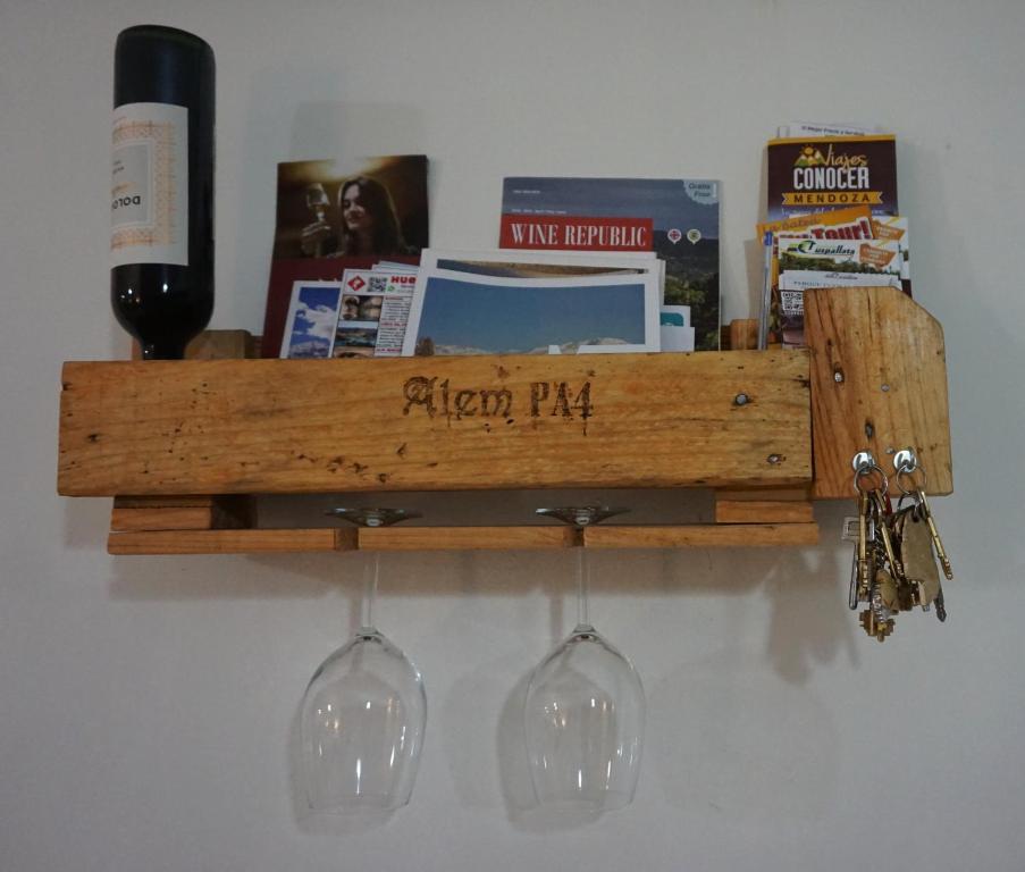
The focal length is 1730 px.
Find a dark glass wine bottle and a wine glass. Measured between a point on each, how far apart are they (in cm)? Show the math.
Dark glass wine bottle: pixel (162, 189), depth ≈ 129.2 cm
Wine glass: pixel (362, 720), depth ≈ 129.1 cm
Gap across the image ≈ 42.4 cm
Depth gap = 129.2 - 129.1 = 0.1 cm
Distance = √(gap across the image² + depth gap²) = √(42.4² + 0.1²) = 42.4 cm
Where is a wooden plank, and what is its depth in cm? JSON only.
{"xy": [433, 425], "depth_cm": 126.2}
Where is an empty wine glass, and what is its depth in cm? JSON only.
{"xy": [584, 717], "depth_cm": 128.1}
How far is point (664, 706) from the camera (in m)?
1.390
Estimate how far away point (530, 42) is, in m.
1.479
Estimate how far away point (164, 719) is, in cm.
142.1
